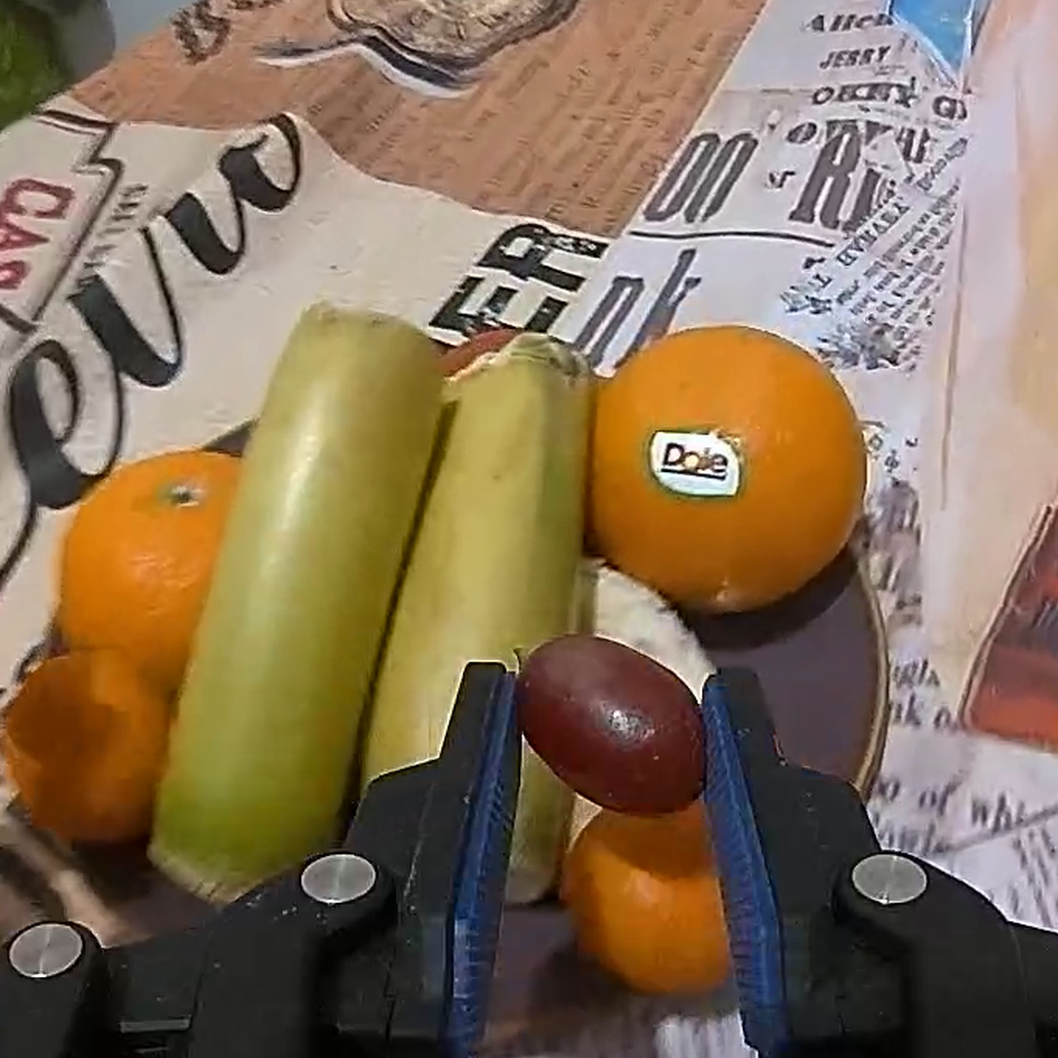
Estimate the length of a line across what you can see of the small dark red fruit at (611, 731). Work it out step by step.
Physical span ≈ 2.1 cm
Endpoints: (611, 640), (611, 808)
Span in the image = 808 - 640 = 168 px
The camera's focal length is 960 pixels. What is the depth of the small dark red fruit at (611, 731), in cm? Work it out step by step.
Depth = focal length × physical span / span in the image = 960 × 2.1 / 168 = 12.0 cm
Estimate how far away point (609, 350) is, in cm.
30.6
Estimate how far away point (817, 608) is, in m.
0.219
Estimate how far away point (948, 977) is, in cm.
6.5
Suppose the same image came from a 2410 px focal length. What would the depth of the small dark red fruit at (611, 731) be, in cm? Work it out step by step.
Depth = focal length × physical span / span in the image = 2410 × 2.1 / 168 = 30.1 cm
